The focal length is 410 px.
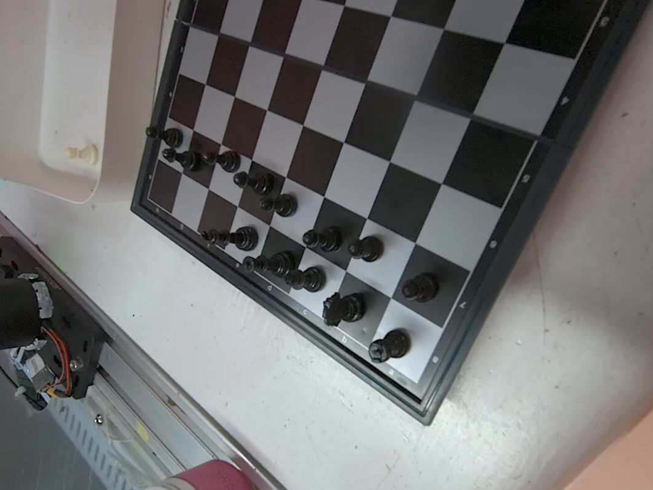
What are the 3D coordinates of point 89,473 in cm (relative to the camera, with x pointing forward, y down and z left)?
(36.1, 19.9, 22.0)

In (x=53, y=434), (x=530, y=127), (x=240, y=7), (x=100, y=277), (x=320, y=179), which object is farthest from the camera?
(x=53, y=434)

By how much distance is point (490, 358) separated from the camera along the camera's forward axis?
19.7 cm

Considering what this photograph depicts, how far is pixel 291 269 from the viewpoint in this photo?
22.9 centimetres

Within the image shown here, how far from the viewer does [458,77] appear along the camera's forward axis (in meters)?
0.189

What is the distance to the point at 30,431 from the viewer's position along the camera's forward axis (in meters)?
0.418

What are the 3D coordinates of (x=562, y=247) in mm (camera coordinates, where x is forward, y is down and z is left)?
(184, 2, -102)

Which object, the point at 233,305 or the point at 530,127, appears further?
the point at 233,305

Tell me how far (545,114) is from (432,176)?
48 mm

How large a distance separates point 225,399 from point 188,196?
0.438ft

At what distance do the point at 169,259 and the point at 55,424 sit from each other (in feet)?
0.756

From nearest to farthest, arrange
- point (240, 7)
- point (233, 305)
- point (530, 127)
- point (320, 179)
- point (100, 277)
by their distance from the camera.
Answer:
point (530, 127), point (320, 179), point (240, 7), point (233, 305), point (100, 277)

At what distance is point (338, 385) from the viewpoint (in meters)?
0.238

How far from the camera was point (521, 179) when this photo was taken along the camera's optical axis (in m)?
0.174

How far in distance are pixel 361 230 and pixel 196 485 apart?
17.8 cm

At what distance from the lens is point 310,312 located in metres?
0.226

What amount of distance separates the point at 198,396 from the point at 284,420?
0.079m

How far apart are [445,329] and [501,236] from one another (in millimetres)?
45

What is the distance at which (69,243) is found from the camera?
38.7 centimetres

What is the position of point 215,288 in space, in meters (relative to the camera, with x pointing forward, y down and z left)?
(0.290, 0.030, 0.080)

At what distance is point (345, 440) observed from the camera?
0.234 meters

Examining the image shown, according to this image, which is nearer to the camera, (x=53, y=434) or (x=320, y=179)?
(x=320, y=179)
